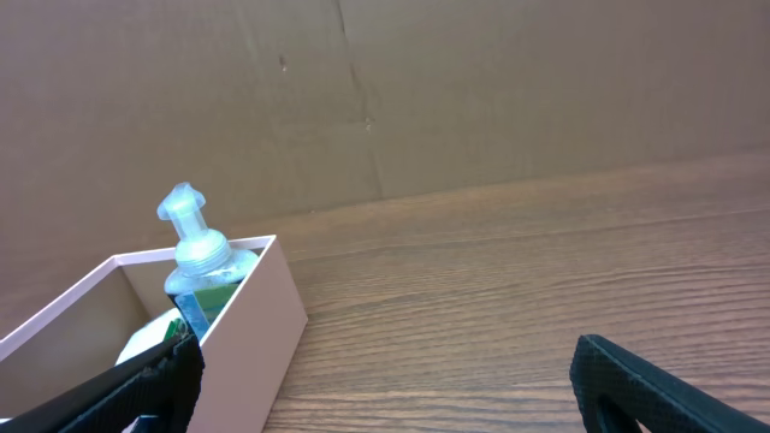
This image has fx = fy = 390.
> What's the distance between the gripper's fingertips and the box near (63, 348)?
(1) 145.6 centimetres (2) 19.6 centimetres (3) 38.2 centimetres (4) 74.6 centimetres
(3) 38.2 centimetres
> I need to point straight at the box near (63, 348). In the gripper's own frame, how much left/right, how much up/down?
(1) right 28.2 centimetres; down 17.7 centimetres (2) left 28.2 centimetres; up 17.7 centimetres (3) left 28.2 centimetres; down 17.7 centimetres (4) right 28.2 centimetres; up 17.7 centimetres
(3) left 28.2 centimetres; down 17.7 centimetres
